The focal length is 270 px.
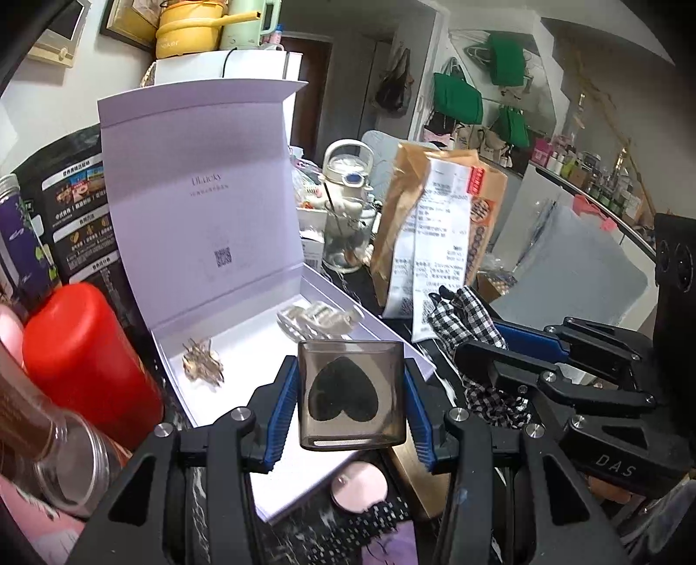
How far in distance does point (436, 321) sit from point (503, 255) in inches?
72.06

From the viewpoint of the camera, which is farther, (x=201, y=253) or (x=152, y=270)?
(x=201, y=253)

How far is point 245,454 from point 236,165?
0.948ft

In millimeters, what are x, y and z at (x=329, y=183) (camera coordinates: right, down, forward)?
(-32, -209, 473)

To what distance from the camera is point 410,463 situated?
20.0cm

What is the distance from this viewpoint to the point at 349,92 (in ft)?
8.56

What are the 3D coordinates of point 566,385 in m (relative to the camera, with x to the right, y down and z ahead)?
(0.092, 0.038, 0.078)

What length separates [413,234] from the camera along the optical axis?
1.092 feet

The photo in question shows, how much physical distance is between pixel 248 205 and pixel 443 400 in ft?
0.93

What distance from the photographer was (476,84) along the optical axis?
1.48m

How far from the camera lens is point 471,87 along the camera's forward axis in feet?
4.48

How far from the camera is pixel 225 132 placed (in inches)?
9.26

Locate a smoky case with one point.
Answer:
[351,393]

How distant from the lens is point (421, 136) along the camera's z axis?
5.495 ft

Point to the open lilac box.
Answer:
[394, 337]

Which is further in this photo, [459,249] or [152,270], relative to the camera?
[459,249]

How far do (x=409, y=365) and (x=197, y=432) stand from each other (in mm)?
87

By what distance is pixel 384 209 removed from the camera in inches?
14.79

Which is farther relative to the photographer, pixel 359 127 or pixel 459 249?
pixel 359 127
